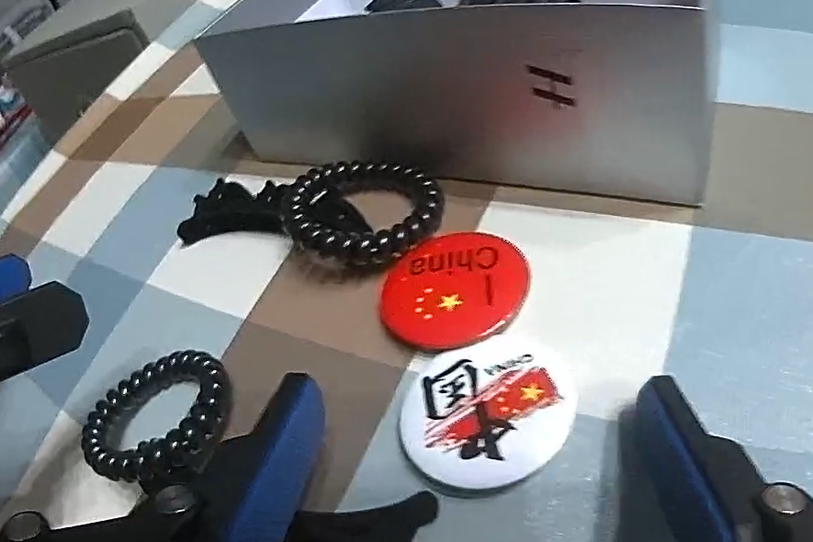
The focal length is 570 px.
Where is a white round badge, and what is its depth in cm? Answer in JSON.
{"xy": [490, 412], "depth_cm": 12.5}
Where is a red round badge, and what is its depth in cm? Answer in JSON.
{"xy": [458, 288], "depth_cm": 15.2}
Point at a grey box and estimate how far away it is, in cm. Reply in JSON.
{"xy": [596, 94], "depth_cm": 14.4}
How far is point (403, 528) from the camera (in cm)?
10.9
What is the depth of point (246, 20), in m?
0.209
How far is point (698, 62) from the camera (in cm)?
12.5
